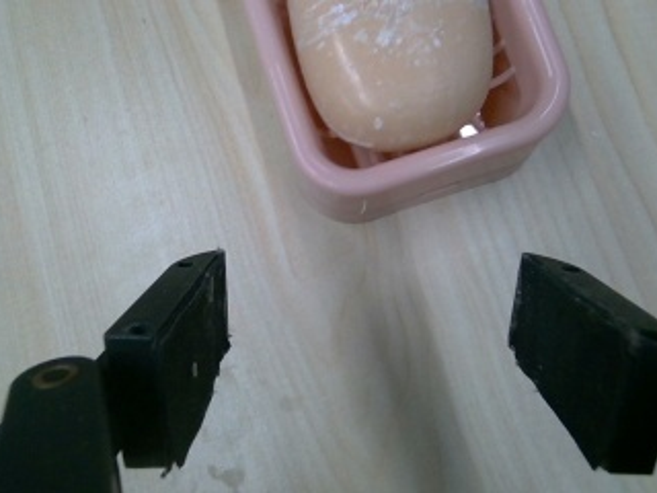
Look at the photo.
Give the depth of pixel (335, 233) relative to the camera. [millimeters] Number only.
160
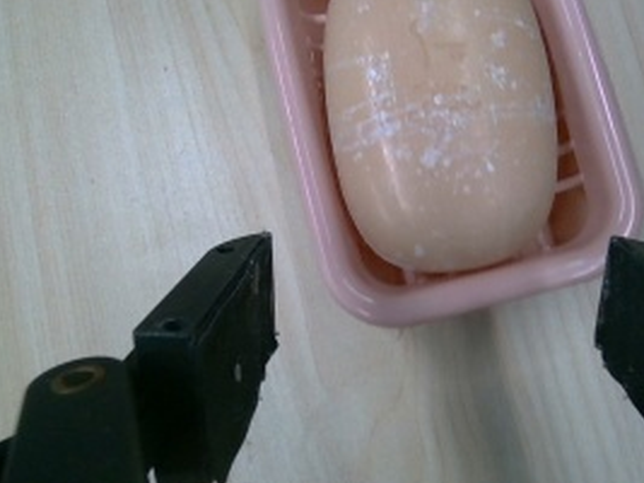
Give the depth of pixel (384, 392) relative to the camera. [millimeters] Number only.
162
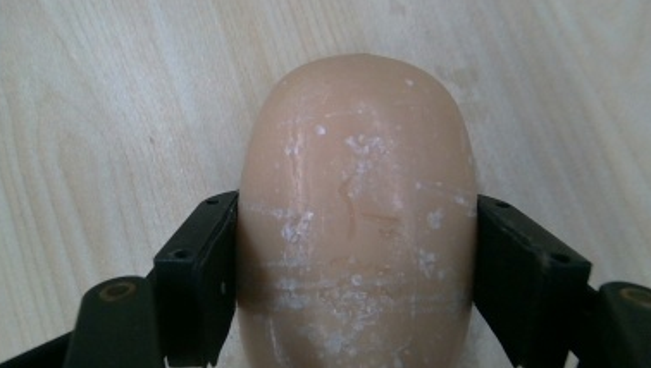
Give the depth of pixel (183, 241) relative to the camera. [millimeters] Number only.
69
